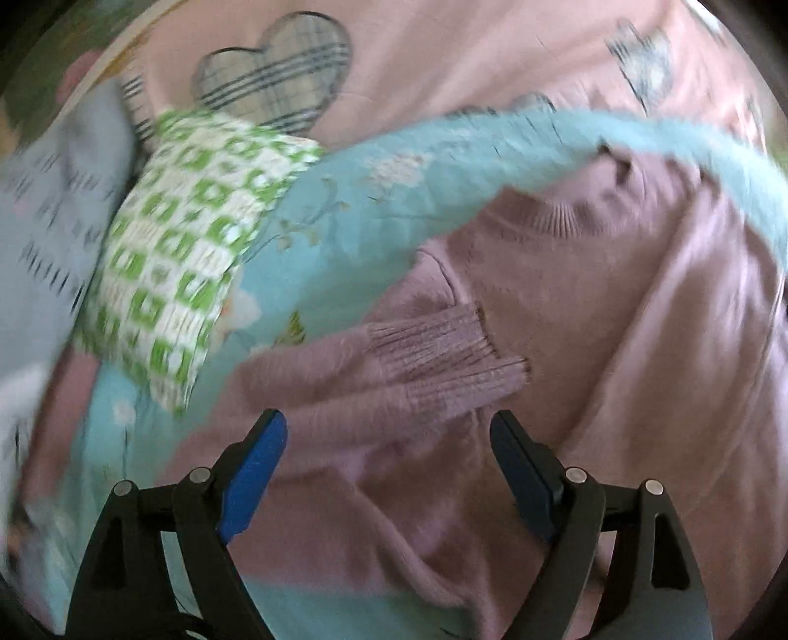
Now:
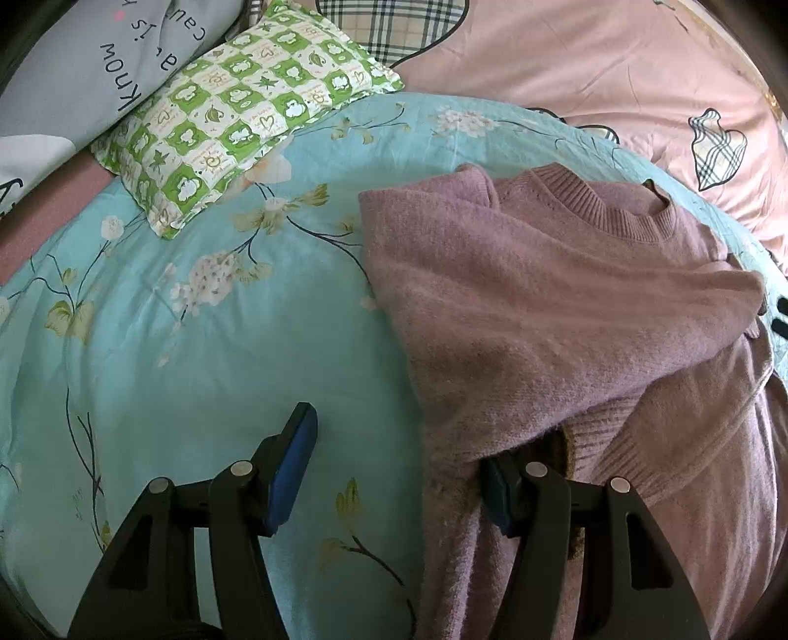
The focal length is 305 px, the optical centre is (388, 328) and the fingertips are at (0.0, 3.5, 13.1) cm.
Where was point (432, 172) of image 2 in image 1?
[389, 254]
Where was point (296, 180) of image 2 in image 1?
[267, 314]
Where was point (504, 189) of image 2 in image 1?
[465, 243]
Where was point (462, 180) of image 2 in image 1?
[416, 280]
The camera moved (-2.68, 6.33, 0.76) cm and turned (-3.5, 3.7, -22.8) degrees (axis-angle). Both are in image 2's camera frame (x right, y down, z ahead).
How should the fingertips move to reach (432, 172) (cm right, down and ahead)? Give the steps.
In image 1: (389, 254)
Lens distortion: too large to triangulate
Depth ≈ 24.5 cm
Right of the camera ≈ 3.9 cm
Down from the camera ≈ -14.0 cm
From the fingertips = (right, down, depth) - fingertips = (3.9, -14.0, 24.5) - (0.0, 3.5, 13.1) = (3.9, -17.5, 11.4) cm
Between the fingers? no
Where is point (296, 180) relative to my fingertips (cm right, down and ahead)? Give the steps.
In image 1: (267, 314)
Lens distortion: too large to triangulate
Depth ≈ 24.3 cm
Right of the camera ≈ -8.4 cm
Down from the camera ≈ -13.4 cm
From the fingertips = (right, down, depth) - fingertips = (-8.4, -13.4, 24.3) - (0.0, 3.5, 13.1) = (-8.4, -16.9, 11.2) cm
Between the fingers? no
